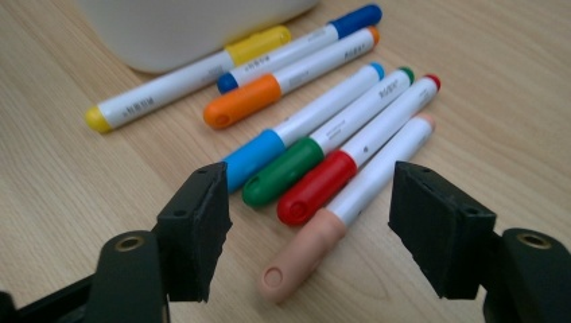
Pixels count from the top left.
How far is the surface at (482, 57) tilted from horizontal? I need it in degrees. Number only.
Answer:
0
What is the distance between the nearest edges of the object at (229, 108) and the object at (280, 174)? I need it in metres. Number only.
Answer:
0.027
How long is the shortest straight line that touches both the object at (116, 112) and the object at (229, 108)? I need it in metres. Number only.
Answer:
0.019
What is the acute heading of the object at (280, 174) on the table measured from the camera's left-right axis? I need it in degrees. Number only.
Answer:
42
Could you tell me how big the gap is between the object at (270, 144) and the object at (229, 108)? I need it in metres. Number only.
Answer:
0.014
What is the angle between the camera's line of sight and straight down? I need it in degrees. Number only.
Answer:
28
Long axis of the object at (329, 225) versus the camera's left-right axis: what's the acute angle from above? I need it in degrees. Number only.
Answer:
46
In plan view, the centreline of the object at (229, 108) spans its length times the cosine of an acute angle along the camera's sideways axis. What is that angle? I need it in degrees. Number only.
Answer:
36
